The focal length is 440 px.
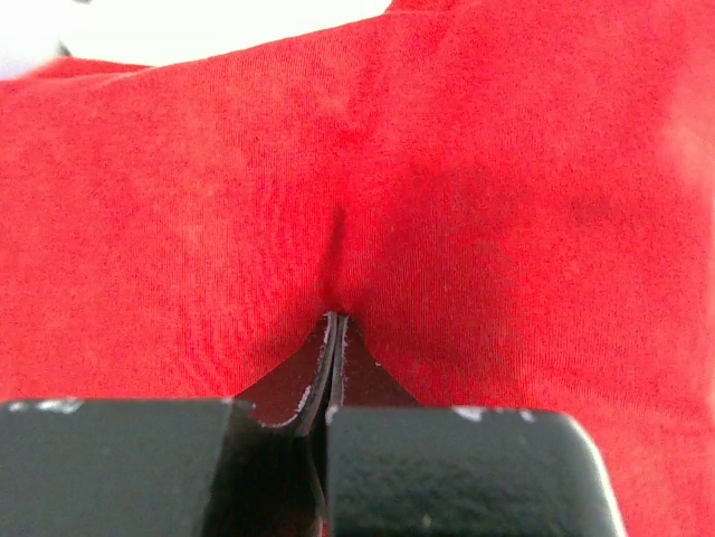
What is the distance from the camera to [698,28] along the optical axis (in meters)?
0.121

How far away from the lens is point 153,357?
132 millimetres

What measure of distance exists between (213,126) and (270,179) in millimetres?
26

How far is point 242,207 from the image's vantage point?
13.5 cm

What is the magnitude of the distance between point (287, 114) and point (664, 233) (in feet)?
0.378

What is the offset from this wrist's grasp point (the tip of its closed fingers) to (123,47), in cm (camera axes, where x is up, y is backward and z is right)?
(10.6, -2.1, -8.6)

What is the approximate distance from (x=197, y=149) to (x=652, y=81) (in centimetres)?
13.6

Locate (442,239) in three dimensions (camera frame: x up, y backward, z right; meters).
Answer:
(0.009, -0.125, 0.025)

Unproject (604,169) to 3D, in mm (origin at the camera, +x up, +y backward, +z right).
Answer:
(28, -120, 69)

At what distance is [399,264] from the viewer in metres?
0.128

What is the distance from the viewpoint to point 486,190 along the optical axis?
0.123 meters

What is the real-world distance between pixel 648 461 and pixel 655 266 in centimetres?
5.4

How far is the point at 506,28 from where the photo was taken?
0.425 feet

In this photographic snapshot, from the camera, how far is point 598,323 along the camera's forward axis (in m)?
0.120

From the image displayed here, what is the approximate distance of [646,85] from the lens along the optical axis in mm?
122

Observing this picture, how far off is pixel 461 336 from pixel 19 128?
160mm

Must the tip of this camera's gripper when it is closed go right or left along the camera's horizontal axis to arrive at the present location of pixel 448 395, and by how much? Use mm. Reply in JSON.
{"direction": "right", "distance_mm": 33}

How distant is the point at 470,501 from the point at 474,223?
0.102 meters

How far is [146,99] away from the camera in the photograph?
142 mm

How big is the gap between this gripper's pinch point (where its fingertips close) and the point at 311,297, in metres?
0.018

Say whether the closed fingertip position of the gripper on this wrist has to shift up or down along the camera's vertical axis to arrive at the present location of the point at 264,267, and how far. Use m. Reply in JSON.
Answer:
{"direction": "up", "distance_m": 0.019}

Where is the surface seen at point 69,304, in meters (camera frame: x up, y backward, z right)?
(-0.010, -0.135, -0.090)
